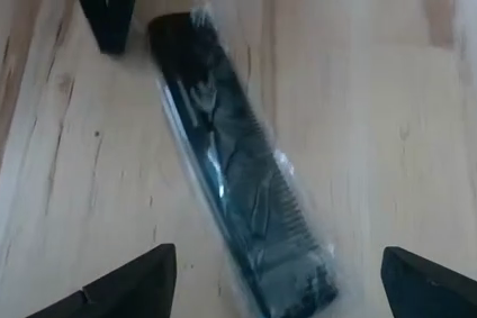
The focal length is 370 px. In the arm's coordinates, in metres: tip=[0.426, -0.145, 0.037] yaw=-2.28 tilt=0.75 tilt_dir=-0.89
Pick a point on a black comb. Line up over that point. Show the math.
Black comb: at (243, 201)
Spot straight below the gripper: (271, 276)
Error right in the image ~ -0.009 m
Error up in the image ~ 0.025 m
Image right, in the arm's axes = (cos(yaw), sin(yaw)) = (cos(-2.28), sin(-2.28)) = (-0.651, -0.759)
Image up, in the arm's axes = (-sin(yaw), cos(yaw)) = (0.759, -0.651)
Move = error right * image right + error up * image up = -0.009 * (-0.651, -0.759) + 0.025 * (0.759, -0.651) = (0.025, -0.009) m
Goal = tip + move = (0.426, -0.145) + (0.025, -0.009) = (0.451, -0.154) m
Distance to move = sqrt(0.025**2 + (-0.009)**2) = 0.027 m
Lined up already (within 0.02 m)? 0.027 >= 0.02, so no
